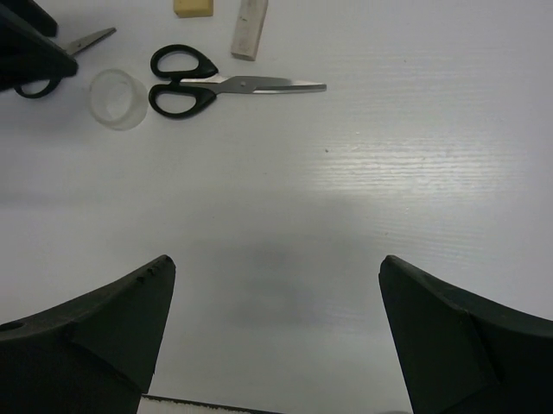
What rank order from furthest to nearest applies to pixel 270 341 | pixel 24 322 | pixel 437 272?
pixel 270 341, pixel 437 272, pixel 24 322

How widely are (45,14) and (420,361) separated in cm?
31.5

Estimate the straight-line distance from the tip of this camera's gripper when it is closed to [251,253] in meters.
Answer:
0.155

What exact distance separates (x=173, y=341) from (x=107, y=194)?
15.2cm

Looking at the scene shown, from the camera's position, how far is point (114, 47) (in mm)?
313

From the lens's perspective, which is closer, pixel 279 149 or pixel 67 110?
pixel 279 149

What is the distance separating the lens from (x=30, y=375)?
6.3cm

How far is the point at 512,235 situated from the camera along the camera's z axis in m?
0.265

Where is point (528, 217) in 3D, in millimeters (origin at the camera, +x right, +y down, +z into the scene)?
(194, 7, 263)

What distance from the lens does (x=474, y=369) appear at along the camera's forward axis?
0.076m

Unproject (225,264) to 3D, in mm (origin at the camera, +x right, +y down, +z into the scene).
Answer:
(-50, 49, 306)

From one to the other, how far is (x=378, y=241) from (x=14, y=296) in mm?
365

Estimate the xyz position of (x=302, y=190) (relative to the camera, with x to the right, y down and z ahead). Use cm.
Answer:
(1.9, -1.6, 29.1)

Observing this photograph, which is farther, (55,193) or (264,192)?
(55,193)

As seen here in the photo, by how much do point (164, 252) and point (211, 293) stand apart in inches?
2.29

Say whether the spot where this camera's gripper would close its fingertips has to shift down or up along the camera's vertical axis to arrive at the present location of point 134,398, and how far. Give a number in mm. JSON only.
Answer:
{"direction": "down", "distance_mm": 36}

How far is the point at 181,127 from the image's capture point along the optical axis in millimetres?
306

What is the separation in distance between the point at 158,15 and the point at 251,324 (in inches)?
11.52

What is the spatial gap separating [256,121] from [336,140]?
7.1 centimetres

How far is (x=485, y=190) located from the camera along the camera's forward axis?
0.877 ft

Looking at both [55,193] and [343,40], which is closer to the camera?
[343,40]

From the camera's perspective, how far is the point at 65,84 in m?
0.324

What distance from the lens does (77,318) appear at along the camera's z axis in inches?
3.12

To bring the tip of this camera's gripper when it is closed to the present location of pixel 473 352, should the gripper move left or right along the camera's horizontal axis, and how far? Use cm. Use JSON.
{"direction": "right", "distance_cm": 4.6}

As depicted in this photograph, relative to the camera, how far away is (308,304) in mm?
295

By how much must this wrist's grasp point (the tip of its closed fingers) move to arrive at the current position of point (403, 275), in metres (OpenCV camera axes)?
(0.045, 0.000, -0.030)

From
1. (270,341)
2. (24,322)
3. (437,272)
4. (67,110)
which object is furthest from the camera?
(67,110)
